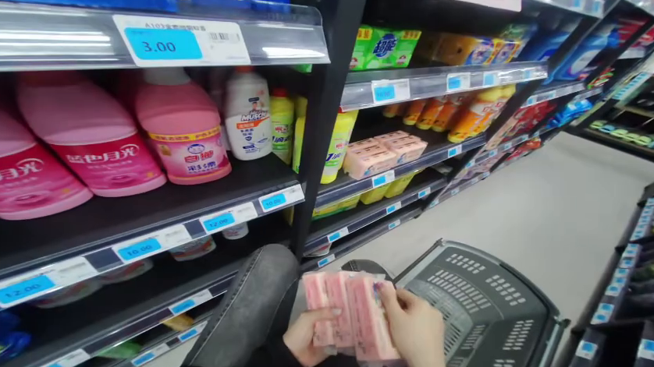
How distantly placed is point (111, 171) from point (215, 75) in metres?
0.230

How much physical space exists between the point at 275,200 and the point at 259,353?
0.266m

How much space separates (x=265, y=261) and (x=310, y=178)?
25.1cm

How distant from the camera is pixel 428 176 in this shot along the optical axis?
1111mm

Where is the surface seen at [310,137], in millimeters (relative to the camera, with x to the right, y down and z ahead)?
(-24, -88, 356)

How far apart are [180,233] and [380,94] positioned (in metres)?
0.380

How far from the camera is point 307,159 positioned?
0.389 meters

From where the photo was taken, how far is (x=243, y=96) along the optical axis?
1.204 feet

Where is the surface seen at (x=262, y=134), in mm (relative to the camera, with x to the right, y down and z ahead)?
(-116, -118, 449)

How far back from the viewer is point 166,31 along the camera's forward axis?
16.8cm

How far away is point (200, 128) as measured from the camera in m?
0.327

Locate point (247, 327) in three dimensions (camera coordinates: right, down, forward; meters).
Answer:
(-0.120, 0.290, 0.395)

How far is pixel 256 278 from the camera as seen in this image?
0.472 metres

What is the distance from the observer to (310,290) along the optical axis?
0.360 metres

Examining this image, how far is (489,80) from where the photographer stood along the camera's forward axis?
509mm

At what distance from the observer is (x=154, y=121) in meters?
0.300

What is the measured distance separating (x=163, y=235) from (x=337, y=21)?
392 mm

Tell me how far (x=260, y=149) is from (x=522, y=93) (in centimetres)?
84.6
